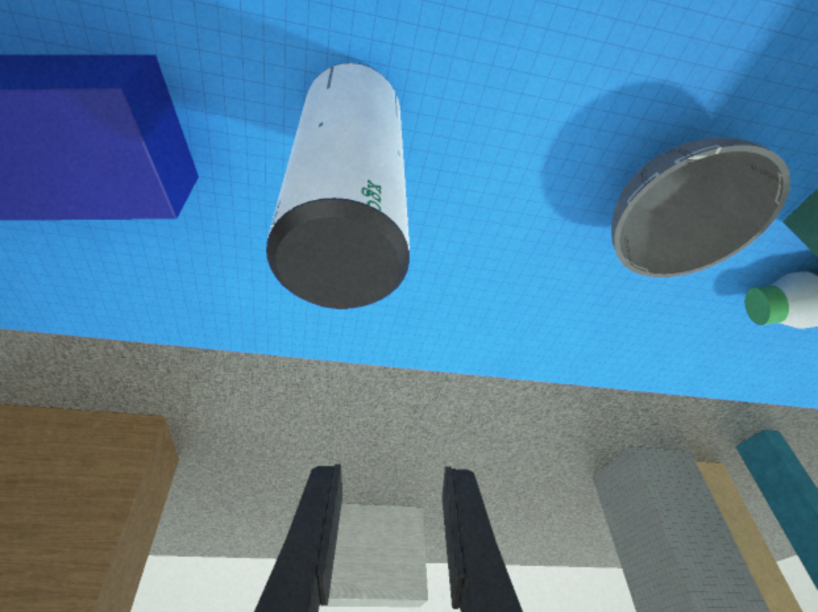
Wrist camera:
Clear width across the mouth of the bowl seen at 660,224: 8.7 cm
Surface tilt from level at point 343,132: 90°
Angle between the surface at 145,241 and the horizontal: 0°
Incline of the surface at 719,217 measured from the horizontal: 57°
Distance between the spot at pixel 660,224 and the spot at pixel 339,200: 25.7 cm
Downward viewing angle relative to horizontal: 43°
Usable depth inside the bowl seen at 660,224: 4.0 cm
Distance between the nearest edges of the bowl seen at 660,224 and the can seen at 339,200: 13.4 cm
